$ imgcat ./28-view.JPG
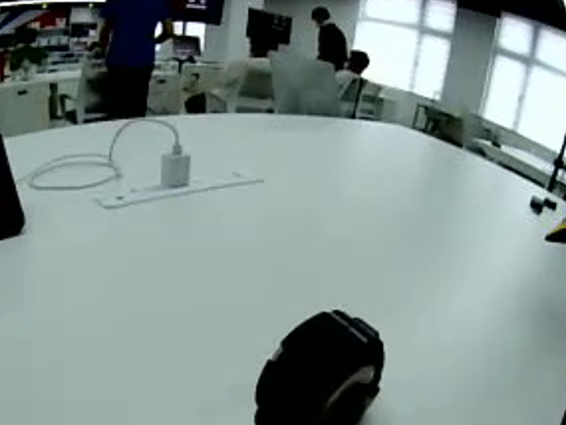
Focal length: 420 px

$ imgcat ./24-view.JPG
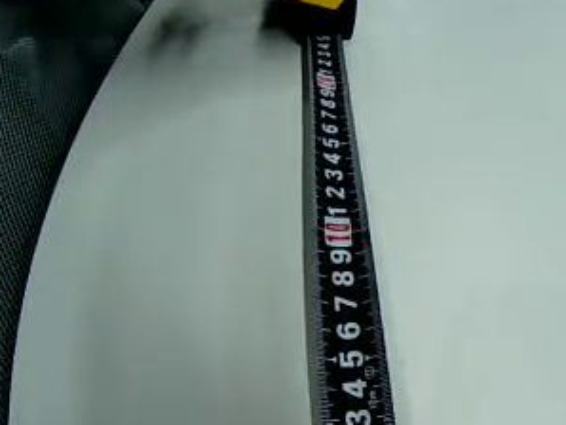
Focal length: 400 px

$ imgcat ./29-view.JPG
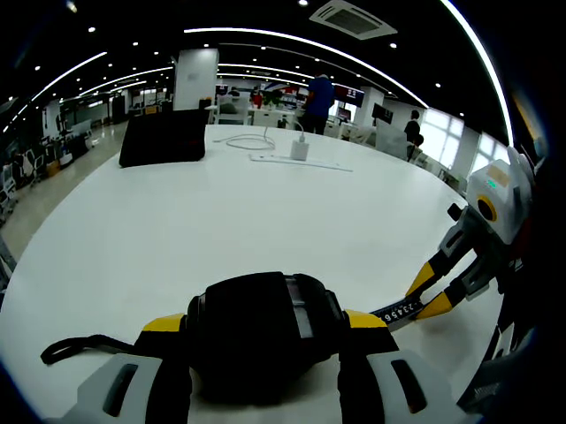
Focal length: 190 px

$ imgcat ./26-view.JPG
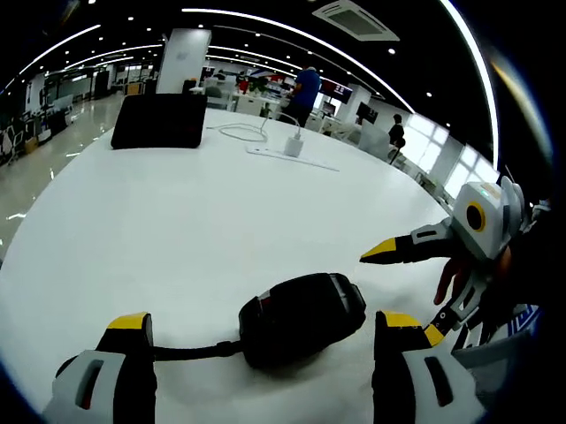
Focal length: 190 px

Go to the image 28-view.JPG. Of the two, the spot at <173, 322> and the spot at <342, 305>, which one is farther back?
The spot at <342, 305> sits farther back.
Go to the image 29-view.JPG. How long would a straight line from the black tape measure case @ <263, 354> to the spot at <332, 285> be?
I'd say 0.14 metres.
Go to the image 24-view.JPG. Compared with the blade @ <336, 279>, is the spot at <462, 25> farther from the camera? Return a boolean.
True
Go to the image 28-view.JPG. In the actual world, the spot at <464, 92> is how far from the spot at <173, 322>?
5.95 metres
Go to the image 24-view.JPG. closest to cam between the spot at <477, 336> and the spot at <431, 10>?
It's the spot at <477, 336>.
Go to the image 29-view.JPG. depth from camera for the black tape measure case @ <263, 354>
Roughly 0.06 metres from the viewpoint.
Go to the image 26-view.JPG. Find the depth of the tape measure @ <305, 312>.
I'd say 0.09 metres.
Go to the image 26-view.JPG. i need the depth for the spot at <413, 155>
Looks like 4.20 metres.
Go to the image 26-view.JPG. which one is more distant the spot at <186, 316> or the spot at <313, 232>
The spot at <313, 232> is the more distant one.
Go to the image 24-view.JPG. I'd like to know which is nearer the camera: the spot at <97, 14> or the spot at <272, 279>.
The spot at <272, 279> is nearer.
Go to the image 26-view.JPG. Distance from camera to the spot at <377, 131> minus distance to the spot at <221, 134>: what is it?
It's 0.85 metres deeper.
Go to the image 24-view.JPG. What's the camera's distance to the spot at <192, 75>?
That's 0.26 metres.
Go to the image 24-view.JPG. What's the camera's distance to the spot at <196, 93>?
Its depth is about 0.24 metres.
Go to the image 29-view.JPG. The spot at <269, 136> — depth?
Roughly 0.70 metres.
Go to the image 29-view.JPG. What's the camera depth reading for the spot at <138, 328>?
Maybe 0.11 metres.
